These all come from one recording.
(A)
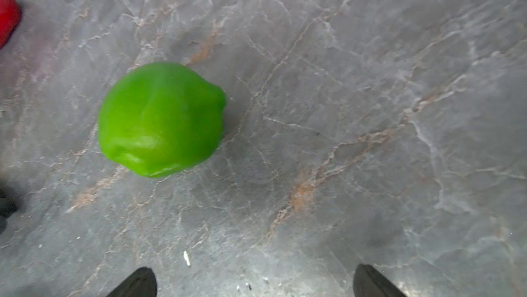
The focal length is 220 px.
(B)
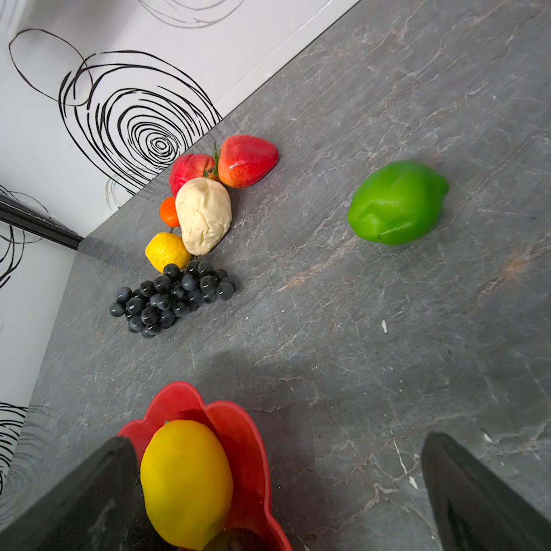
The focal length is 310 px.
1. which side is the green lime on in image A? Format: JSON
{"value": "left"}
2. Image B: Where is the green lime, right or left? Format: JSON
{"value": "right"}
